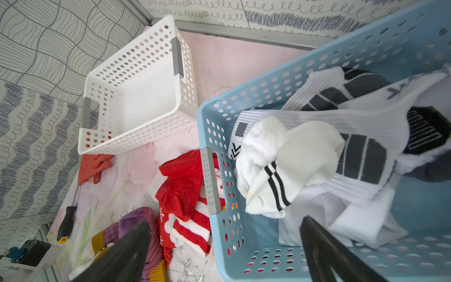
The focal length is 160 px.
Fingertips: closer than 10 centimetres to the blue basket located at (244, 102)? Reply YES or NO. NO.
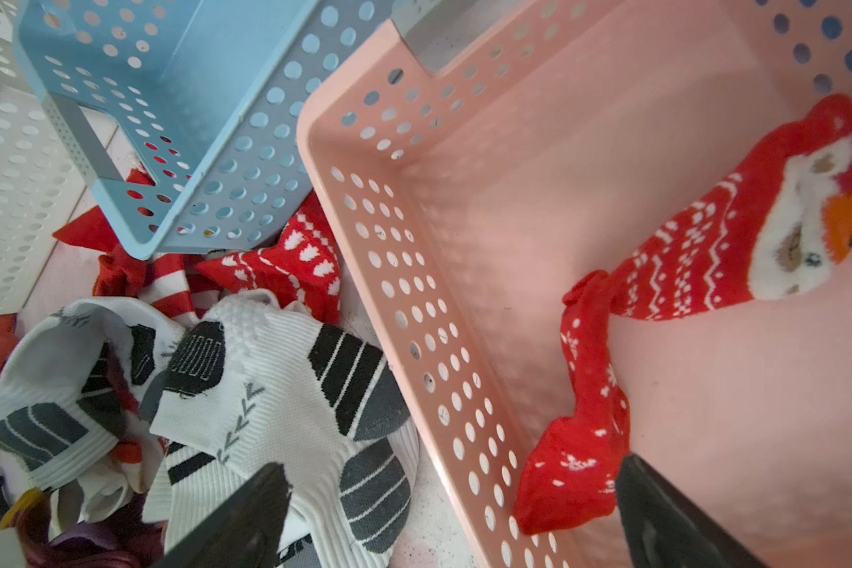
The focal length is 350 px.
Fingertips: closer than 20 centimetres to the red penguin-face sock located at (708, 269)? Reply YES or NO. YES.
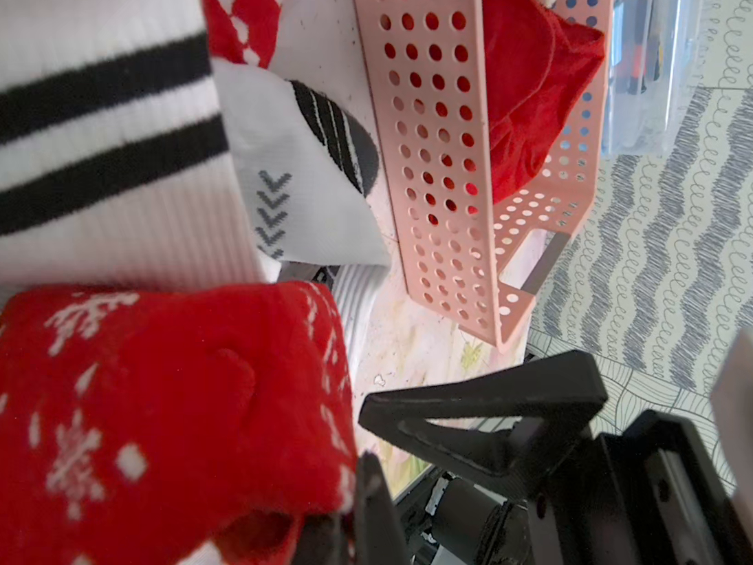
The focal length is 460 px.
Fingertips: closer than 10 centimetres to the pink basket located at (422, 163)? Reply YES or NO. NO.
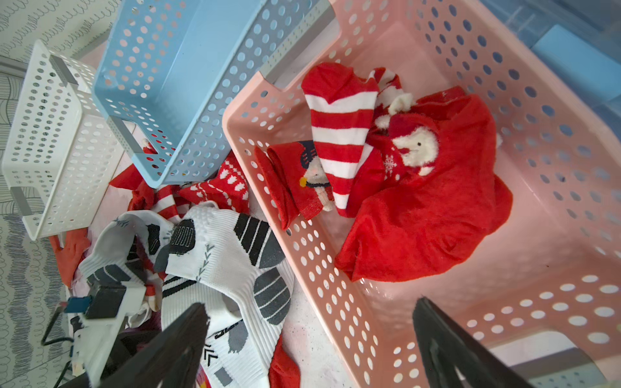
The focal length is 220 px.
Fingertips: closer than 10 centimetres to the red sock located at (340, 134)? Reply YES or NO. NO.
